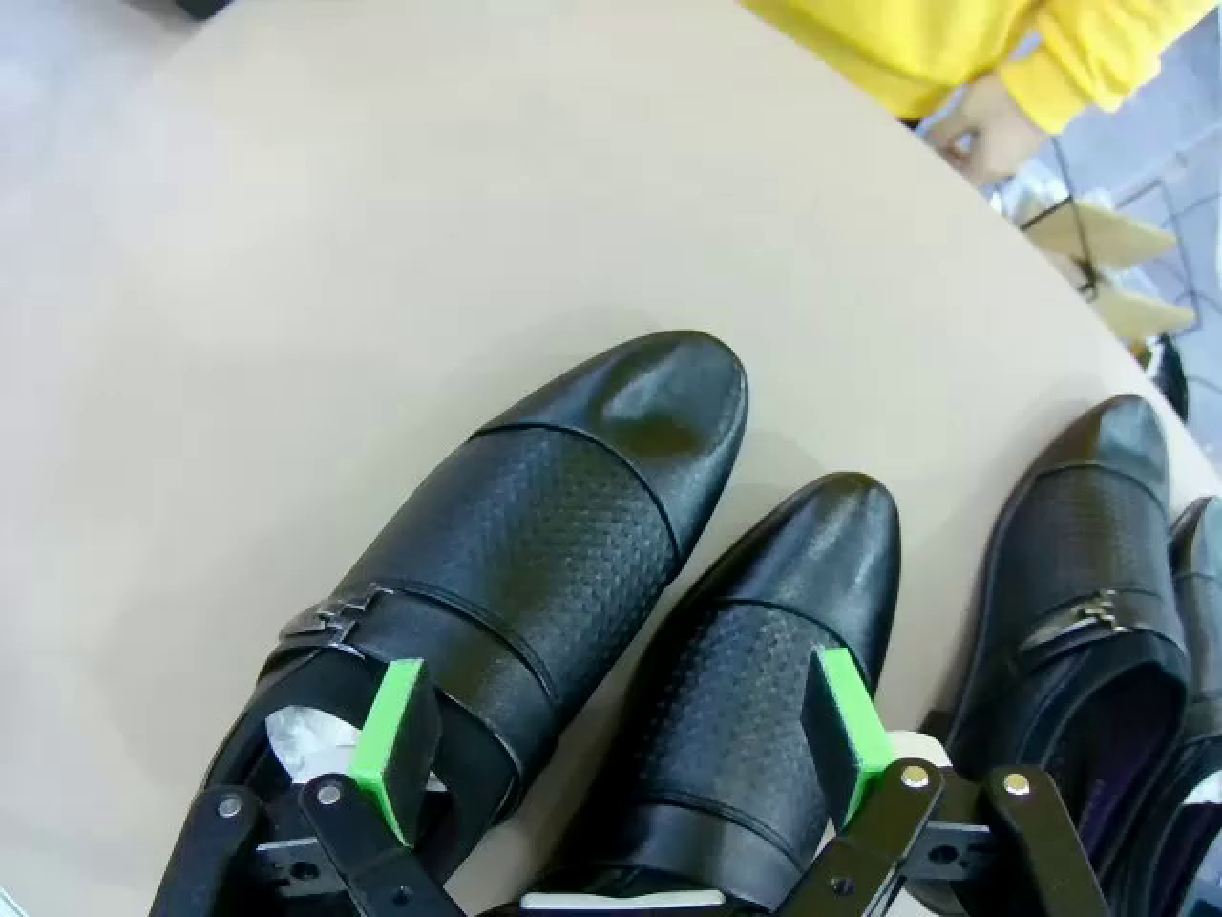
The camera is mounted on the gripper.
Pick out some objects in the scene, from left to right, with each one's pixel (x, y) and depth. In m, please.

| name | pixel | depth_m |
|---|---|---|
| black leather shoe | [524, 566] | 0.191 |
| black leather shoe | [709, 780] | 0.195 |
| black leather shoe | [1077, 673] | 0.206 |

